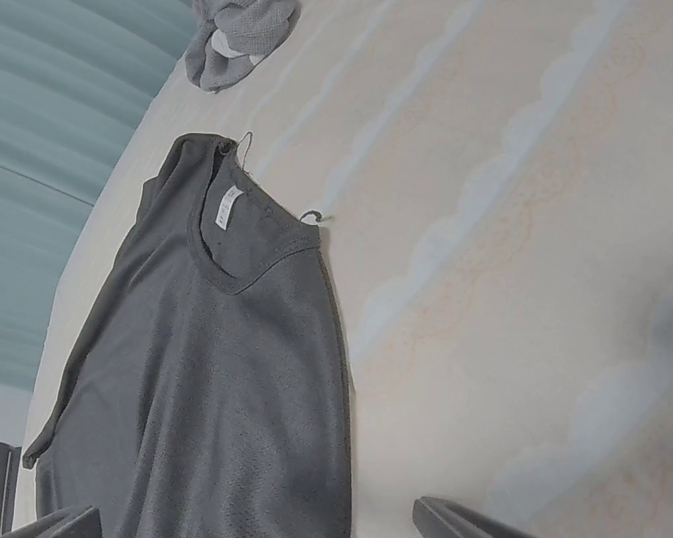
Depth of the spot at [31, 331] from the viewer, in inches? Its depth is about 61.2 inches.
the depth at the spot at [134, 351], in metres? Around 0.264 metres.
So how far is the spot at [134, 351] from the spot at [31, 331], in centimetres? Approximately 213.9 centimetres.
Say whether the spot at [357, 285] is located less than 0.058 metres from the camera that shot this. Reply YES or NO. NO
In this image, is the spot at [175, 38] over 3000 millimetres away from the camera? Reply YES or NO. NO
